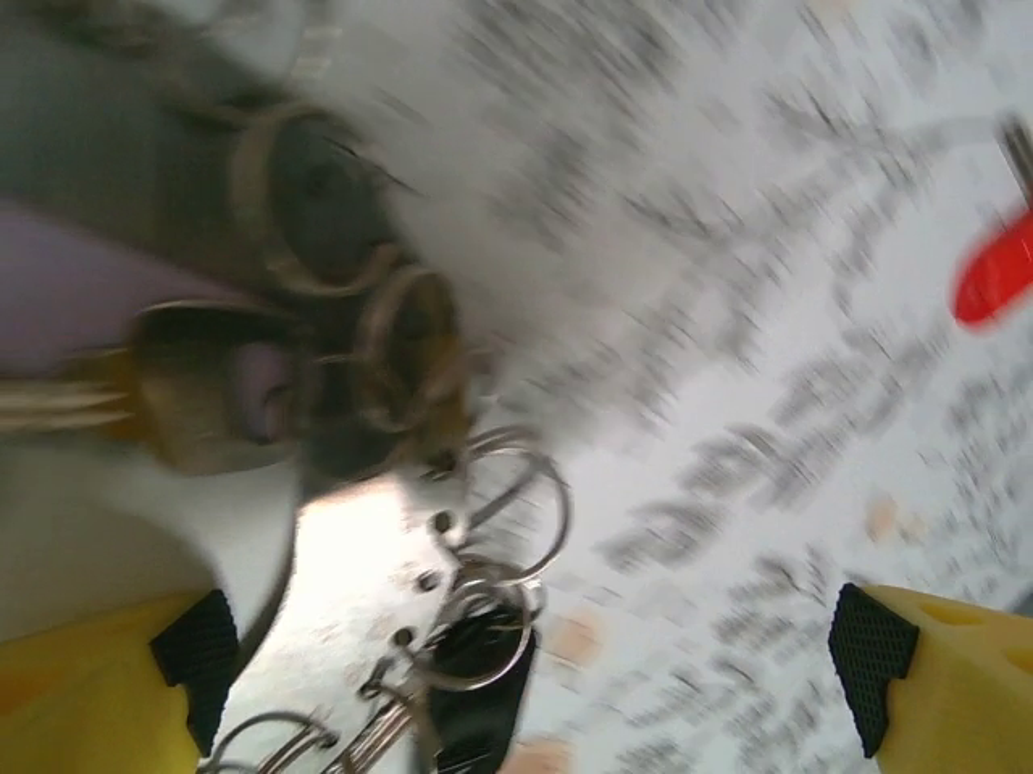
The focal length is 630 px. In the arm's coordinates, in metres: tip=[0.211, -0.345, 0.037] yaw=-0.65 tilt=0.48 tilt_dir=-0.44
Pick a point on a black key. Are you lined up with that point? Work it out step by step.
Black key: pixel (486, 713)
Going straight down, the gripper lands at: (475, 541)
Offset right in the image ~ 0.000 m
Offset up in the image ~ -0.039 m
Image right, in the arm's axes = (cos(yaw), sin(yaw)) = (cos(-0.65), sin(-0.65)) = (0.796, -0.605)
Image up, in the arm's axes = (-sin(yaw), cos(yaw)) = (0.605, 0.796)
Move = offset right * image right + offset up * image up = 0.000 * (0.796, -0.605) + (-0.039) * (0.605, 0.796) = (-0.024, -0.031) m
Target = tip + move = (0.211, -0.345) + (-0.024, -0.031) = (0.187, -0.376) m
Distance to move = sqrt((-0.024)**2 + (-0.031)**2) = 0.039 m
Lined up (within 0.02 m)? 0.039 >= 0.02, so no
